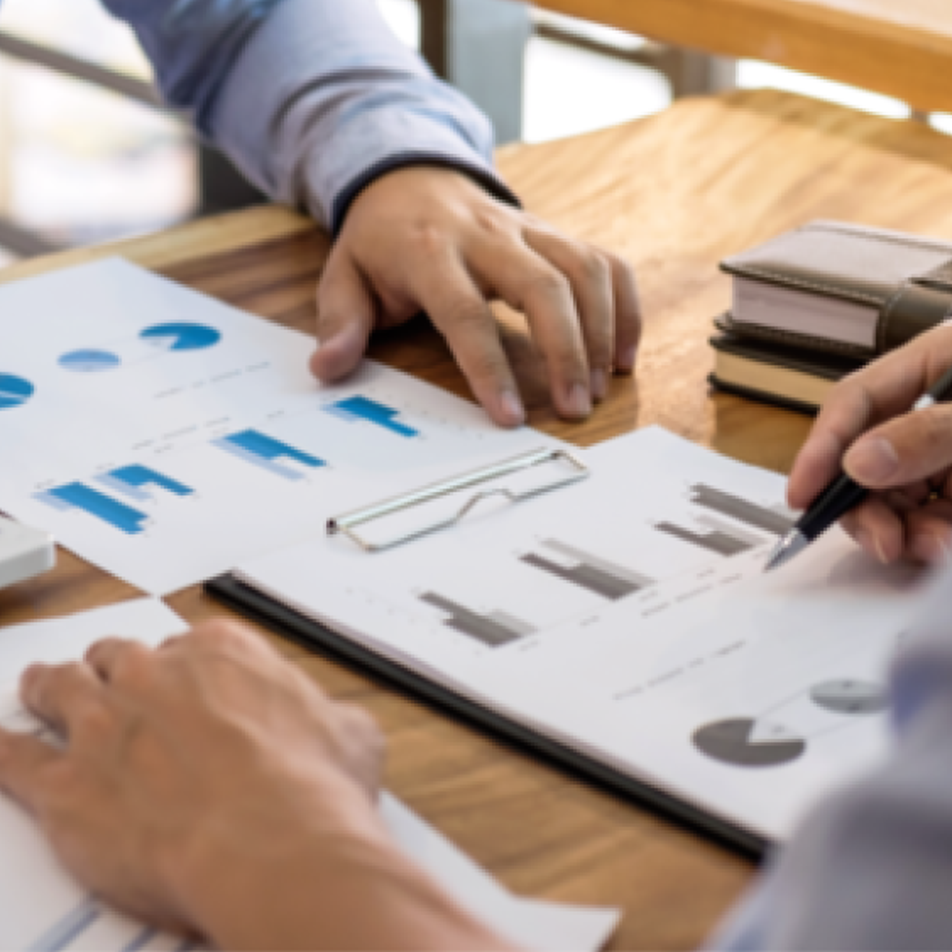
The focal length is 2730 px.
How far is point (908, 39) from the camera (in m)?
1.348
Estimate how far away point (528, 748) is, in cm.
87.2
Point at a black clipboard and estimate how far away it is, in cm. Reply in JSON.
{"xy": [484, 719], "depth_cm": 88.5}
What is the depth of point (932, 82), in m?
1.342
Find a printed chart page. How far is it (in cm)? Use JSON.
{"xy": [147, 421], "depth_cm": 110.0}
